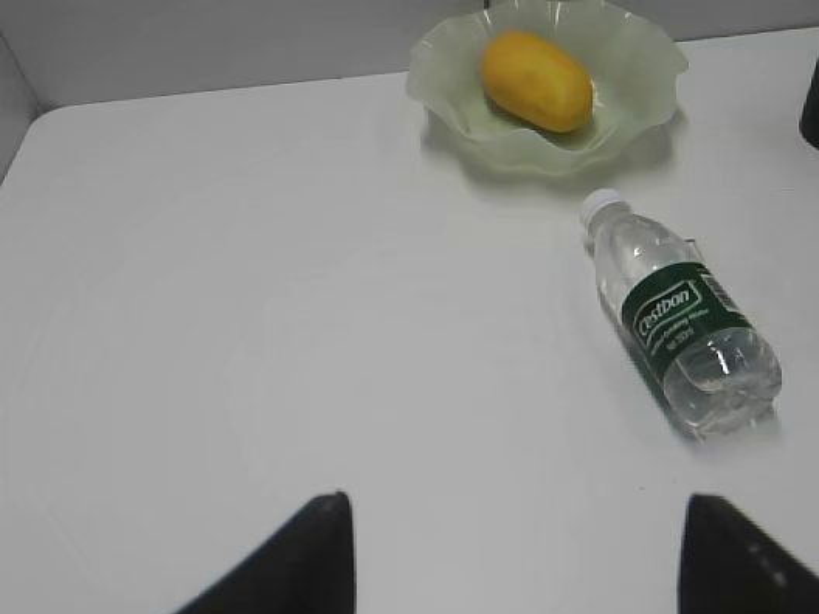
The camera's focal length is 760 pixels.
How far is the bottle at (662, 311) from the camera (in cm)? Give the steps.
Real span ≈ 5.4 cm
Edges: (630, 332), (716, 279)
Span in the image = √((716 − 630)² + (332 − 279)²) = 101 px
Depth = focal length × real span / span in the image = 760 × 5.4 / 101 = 40.6 cm
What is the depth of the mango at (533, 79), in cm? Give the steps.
Real span ≈ 9.6 cm
Edges: (484, 53), (591, 109)
Span in the image = √((591 − 484)² + (109 − 53)²) = 121 px
Depth = focal length × real span / span in the image = 760 × 9.6 / 121 = 60.3 cm
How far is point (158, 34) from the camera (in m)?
0.629
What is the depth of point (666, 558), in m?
0.370
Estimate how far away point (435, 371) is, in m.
0.454
